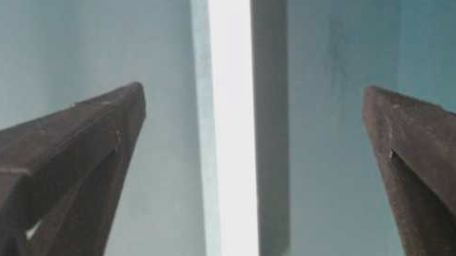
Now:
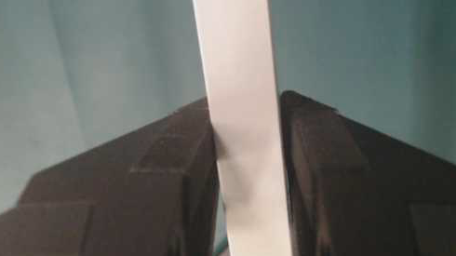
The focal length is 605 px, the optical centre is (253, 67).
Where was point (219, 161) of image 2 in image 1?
moved
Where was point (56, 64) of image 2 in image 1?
out of view
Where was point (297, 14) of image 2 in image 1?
[304, 115]
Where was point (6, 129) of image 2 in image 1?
out of view
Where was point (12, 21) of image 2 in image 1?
out of view
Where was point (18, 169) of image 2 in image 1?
out of view
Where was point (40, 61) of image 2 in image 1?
out of view
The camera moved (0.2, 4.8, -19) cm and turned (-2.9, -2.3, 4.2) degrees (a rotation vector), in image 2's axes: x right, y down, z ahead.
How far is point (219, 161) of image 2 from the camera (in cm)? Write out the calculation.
In image 1: it moved, so can't triangulate
Estimated depth ≈ 13.2 cm
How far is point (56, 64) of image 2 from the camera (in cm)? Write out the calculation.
In image 1: out of view, so can't triangulate
Estimated depth ≈ 49.7 cm
